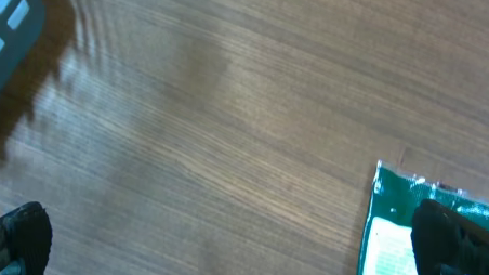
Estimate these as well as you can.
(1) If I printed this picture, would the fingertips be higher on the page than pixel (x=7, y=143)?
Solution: No.
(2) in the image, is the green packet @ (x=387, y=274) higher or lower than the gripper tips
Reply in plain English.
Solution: The green packet @ (x=387, y=274) is lower in the image.
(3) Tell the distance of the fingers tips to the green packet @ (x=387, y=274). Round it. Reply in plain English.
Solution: Straight-line range from the fingertips to the green packet @ (x=387, y=274): 0.22 meters.
